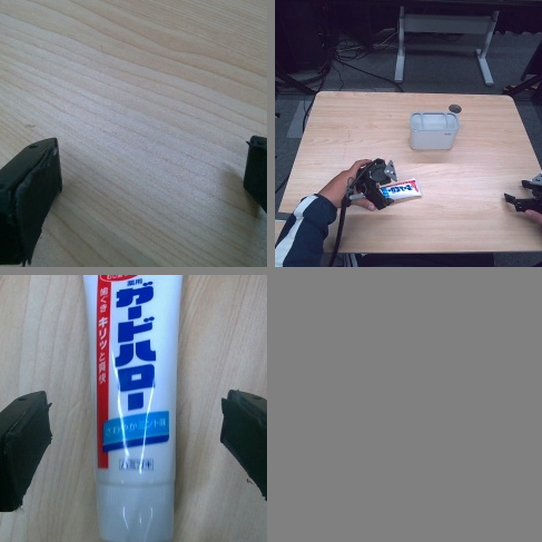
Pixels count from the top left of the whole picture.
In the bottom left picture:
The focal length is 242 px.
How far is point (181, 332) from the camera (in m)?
0.145
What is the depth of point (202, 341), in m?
0.144
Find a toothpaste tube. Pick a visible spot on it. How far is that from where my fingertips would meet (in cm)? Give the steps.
Where the fingertips would meet: pixel (140, 413), depth ≈ 11.2 cm
Toothpaste tube: pixel (135, 386), depth ≈ 11.9 cm
Ahead = object depth - fingertip depth = 11.9 - 11.2 = 0.7 cm
Right of the fingertips ≈ -0.2 cm
Down from the fingertips ≈ -1.3 cm
Distance = √(ahead² + right² + down²) = √(0.7² + (-0.2)² + (-1.3)²) = 1.5 cm
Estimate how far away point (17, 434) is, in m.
0.075
